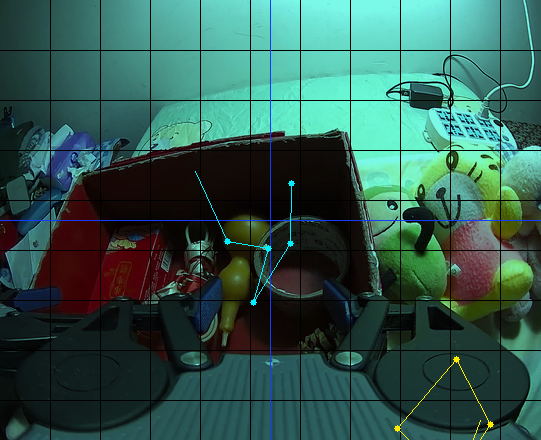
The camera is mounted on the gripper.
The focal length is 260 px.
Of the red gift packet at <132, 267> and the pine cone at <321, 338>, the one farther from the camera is the red gift packet.
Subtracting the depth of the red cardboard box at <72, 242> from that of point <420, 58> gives 236 millimeters.
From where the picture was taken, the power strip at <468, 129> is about 321 millimeters away.
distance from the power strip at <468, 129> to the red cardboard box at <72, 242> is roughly 576 millimeters
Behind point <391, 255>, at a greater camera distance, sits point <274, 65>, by 318 millimeters.
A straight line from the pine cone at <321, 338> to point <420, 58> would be 636 millimeters long.
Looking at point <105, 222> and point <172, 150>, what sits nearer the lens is point <172, 150>.
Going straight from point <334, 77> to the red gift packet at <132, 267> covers 545 millimeters.
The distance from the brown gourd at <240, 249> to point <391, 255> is 144 millimeters.
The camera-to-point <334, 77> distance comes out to 524 millimeters.
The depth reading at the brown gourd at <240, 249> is 263 millimeters.
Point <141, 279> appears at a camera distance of 254 millimeters.
